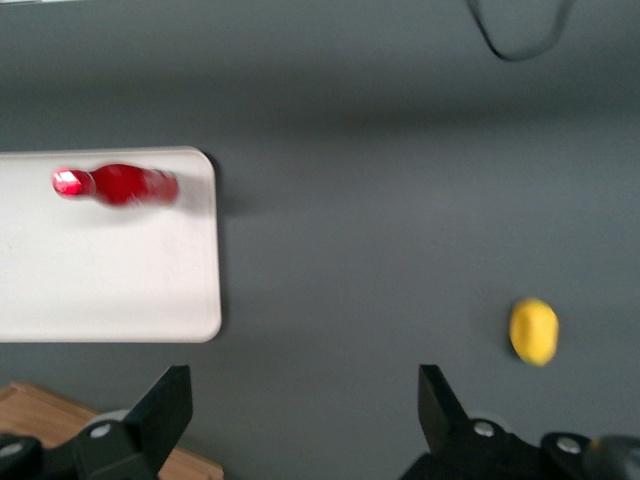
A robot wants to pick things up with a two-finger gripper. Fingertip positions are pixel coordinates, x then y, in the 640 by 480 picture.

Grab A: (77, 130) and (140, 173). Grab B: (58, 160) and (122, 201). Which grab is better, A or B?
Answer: B

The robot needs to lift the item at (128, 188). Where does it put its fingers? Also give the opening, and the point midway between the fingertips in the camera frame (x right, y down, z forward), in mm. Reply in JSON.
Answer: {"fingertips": [[97, 210], [100, 159]], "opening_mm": 50, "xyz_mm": [-223, -55, 378]}

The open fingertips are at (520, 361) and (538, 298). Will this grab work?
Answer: Yes

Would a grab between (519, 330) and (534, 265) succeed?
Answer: No

